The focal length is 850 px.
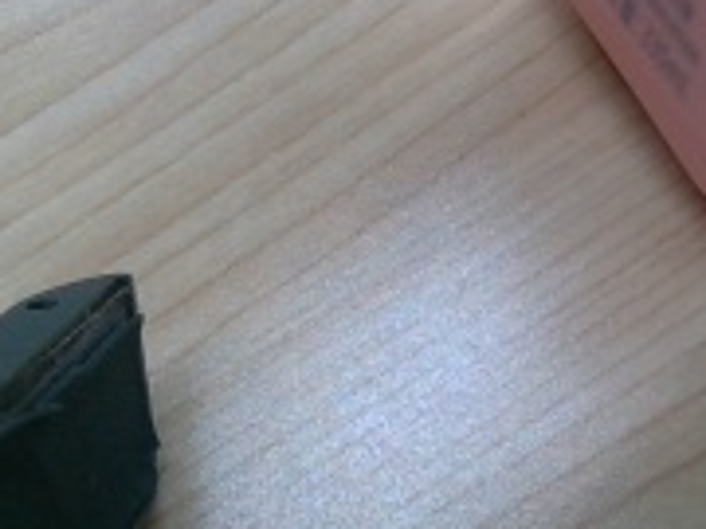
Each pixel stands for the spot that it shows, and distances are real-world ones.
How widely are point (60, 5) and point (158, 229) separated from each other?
45 mm

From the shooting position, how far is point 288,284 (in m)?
0.111

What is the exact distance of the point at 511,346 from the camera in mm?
104

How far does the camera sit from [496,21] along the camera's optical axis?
0.431 ft

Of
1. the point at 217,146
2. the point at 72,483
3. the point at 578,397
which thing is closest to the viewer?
the point at 72,483

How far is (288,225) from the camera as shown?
0.116 metres

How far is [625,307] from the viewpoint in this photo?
0.106 metres

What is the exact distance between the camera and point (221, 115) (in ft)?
0.412

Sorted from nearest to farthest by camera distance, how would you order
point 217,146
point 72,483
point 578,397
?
point 72,483, point 578,397, point 217,146

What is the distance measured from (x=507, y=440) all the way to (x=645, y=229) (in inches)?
1.40

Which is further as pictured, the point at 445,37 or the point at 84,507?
the point at 445,37

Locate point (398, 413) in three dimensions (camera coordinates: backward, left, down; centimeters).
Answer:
(-10.1, -0.6, 1.8)

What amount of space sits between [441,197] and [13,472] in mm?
67

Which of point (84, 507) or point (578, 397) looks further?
point (578, 397)

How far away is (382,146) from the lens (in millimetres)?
121

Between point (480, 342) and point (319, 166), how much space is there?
3.4 centimetres

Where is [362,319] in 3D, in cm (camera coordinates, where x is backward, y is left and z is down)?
(-10.8, -0.1, 0.7)

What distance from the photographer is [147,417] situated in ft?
0.293

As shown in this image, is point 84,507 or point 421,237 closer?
point 84,507

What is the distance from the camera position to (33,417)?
70 millimetres

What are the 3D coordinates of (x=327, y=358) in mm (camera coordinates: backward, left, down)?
(-106, 3, 12)

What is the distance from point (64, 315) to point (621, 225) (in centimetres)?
7.0
